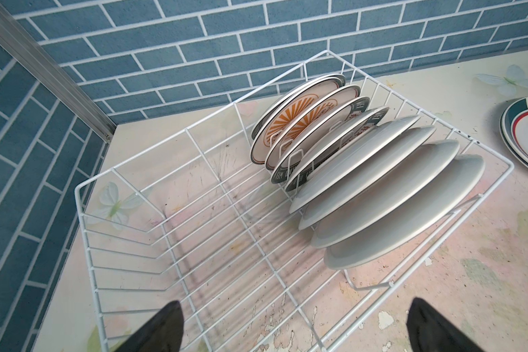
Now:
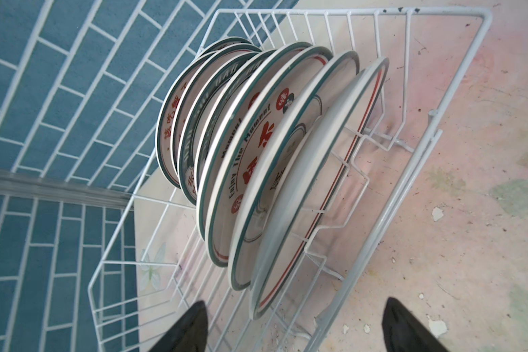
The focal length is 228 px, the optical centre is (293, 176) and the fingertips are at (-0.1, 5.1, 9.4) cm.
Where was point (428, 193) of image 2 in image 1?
[424, 246]
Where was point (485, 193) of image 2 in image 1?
[458, 260]
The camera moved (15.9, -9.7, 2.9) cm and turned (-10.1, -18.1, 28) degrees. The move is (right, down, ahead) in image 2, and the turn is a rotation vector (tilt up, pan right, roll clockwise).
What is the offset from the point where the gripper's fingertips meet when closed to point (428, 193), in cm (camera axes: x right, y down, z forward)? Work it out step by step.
Same point in image 1: (424, 246)
Lens distortion: small
Corrected for the turn = (424, 246) rotated by (10.1, 18.1, -28) degrees = (555, 110)
Shift in x = 555 − 428 = 127 px
Pixels from centre = 555 − 293 = 262 px
Depth = (focal length × move right − pixels from centre × move ahead) ÷ shift = (228 × 15.9 − 262 × 2.9) ÷ 127 = (3625.2 − 759.8) ÷ 127 = 2865.4 ÷ 127 = 22.6 cm
Right of the camera ≈ 13.4 cm
Down from the camera ≈ 1.5 cm
From the fingertips = (right, down, depth) − fingertips = (13.4, 1.5, 22.6) − (-0.1, 5.1, 9.4) = (13.5, -3.6, 13.2) cm
Between the fingers? no
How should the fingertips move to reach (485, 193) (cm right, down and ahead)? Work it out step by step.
Same point in image 1: (458, 260)
Lens distortion: small
Corrected for the turn = (458, 260) rotated by (10.1, 18.1, -28) degrees = (620, 103)
Shift in x = 620 − 485 = 135 px
Pixels from centre = 620 − 293 = 327 px
Depth = (focal length × move right − pixels from centre × move ahead) ÷ shift = (228 × 15.9 − 327 × 2.9) ÷ 135 = (3625.2 − 948.3) ÷ 135 = 2676.9 ÷ 135 = 19.8 cm
Right of the camera ≈ 16.7 cm
Down from the camera ≈ 1.3 cm
From the fingertips = (right, down, depth) − fingertips = (16.7, 1.3, 19.8) − (-0.1, 5.1, 9.4) = (16.8, -3.8, 10.4) cm
Between the fingers? no
